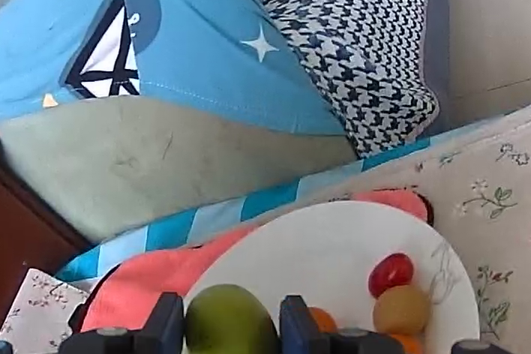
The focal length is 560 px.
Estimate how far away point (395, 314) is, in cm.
26.0
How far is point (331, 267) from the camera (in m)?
0.333
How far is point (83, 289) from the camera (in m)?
0.522
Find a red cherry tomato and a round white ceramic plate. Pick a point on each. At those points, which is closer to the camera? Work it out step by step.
Red cherry tomato: at (395, 268), depth ≈ 28.0 cm
Round white ceramic plate: at (320, 252), depth ≈ 34.3 cm
Compare the depths: 28.0 < 34.3
Answer: red cherry tomato
